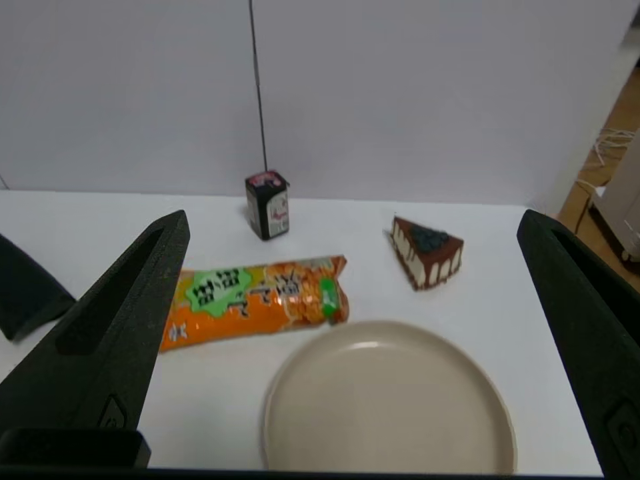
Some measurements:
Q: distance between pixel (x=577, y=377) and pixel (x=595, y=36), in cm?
About 51.6 cm
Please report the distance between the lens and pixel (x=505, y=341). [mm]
About 464 mm
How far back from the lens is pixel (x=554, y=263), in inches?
About 4.3 in
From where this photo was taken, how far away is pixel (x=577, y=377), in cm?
About 9.8 cm
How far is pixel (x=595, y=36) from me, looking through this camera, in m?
About 0.476 m
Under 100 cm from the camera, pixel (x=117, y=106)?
Yes
